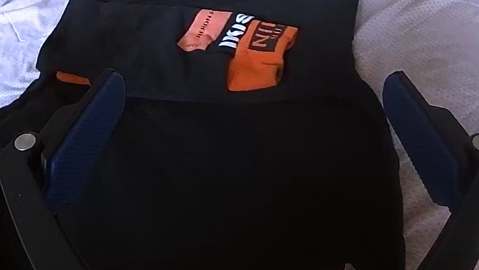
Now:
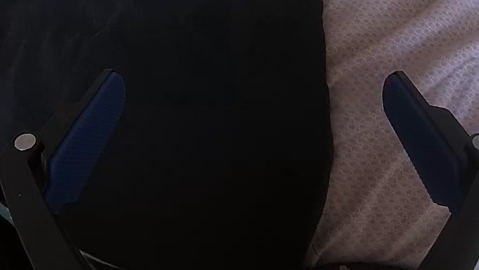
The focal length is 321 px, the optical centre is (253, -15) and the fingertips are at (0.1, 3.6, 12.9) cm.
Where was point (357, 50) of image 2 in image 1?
[429, 205]
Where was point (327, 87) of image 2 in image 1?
[402, 239]
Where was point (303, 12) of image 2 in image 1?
[382, 170]
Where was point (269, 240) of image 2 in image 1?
out of view
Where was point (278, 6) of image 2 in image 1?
[356, 162]
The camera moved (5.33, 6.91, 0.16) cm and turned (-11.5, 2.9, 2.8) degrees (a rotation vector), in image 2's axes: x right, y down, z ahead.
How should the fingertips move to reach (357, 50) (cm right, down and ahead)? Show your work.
Match in image 1: (429, 205)
Lens distortion: too large to triangulate
Estimated depth ≈ 18.6 cm
Right of the camera ≈ 6.4 cm
Down from the camera ≈ 4.0 cm
From the fingertips = (right, down, depth) - fingertips = (6.4, 4.0, 18.6) - (0.1, 3.6, 12.9) = (6.3, 0.4, 5.7) cm
Between the fingers? no
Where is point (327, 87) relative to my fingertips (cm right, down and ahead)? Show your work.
Match in image 1: (402, 239)
Lens distortion: too large to triangulate
Estimated depth ≈ 16.7 cm
Right of the camera ≈ 4.0 cm
Down from the camera ≈ 5.6 cm
From the fingertips = (right, down, depth) - fingertips = (4.0, 5.6, 16.7) - (0.1, 3.6, 12.9) = (3.9, 2.0, 3.8) cm
Between the fingers? no
